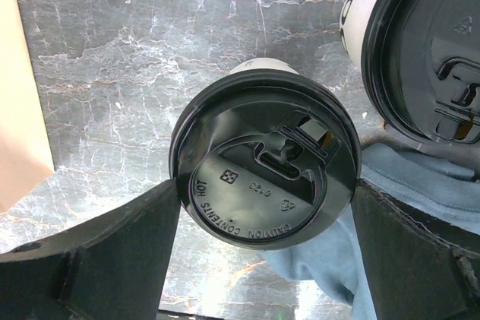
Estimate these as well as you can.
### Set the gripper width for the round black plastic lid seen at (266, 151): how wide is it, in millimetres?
81 millimetres

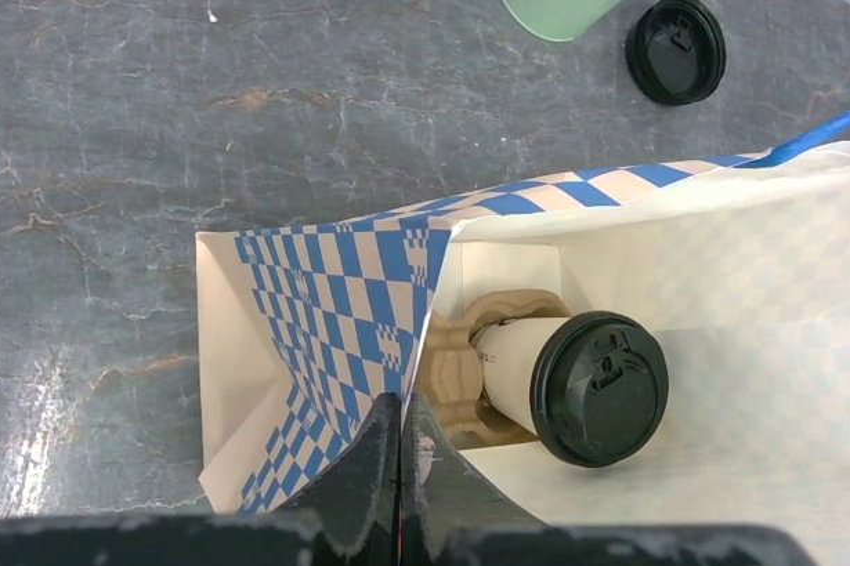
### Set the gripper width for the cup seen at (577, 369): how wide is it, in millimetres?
110 millimetres

